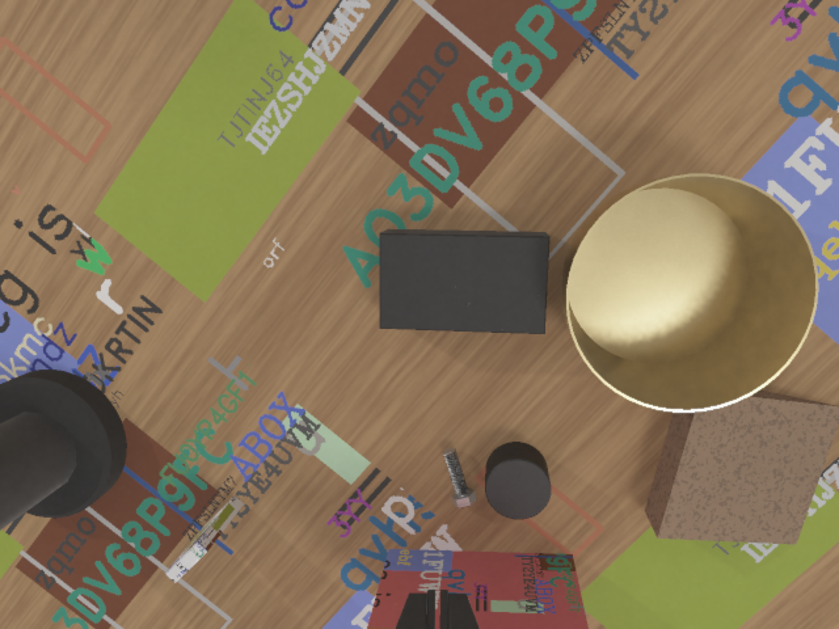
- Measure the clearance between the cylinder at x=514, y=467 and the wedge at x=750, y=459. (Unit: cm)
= 5.8
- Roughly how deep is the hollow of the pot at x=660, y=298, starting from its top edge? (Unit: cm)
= 5.9
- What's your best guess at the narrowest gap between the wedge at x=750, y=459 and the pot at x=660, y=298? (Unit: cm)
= 0.5
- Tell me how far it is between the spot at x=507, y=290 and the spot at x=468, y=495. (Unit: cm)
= 12.6
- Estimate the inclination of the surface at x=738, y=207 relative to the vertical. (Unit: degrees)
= 9
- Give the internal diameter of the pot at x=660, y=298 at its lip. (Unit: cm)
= 10.4
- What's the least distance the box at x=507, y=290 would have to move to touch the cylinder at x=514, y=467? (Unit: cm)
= 7.1
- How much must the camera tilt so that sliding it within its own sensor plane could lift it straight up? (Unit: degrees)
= 77
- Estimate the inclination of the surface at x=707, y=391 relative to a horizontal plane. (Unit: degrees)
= 88
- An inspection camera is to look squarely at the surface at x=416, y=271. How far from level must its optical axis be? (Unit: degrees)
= 90
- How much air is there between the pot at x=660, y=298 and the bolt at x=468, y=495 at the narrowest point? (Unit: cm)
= 9.6
